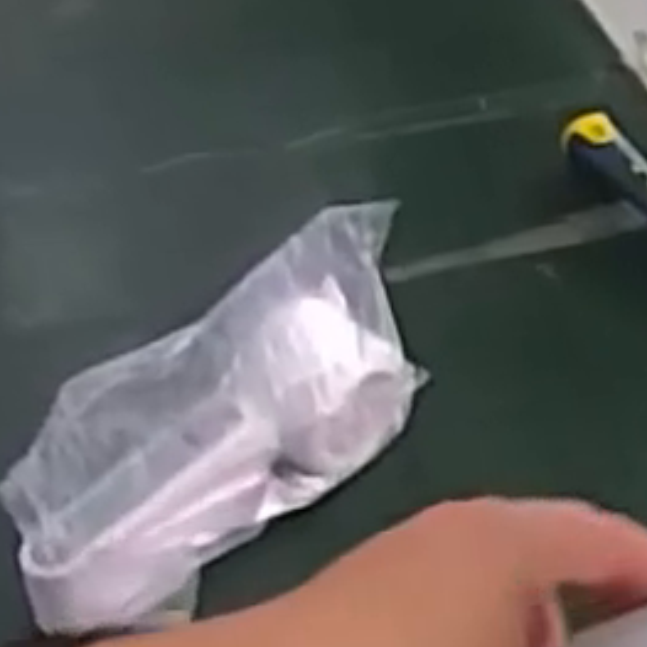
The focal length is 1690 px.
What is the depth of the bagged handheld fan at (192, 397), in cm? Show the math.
Edge pixels: (391, 201), (39, 626)
Physical span ≈ 20.4 cm
Apparent span = √((391 - 39)² + (626 - 201)²) = 552 px
Distance = focal length × physical span / apparent span = 1690 × 20.4 / 552 = 62.5 cm
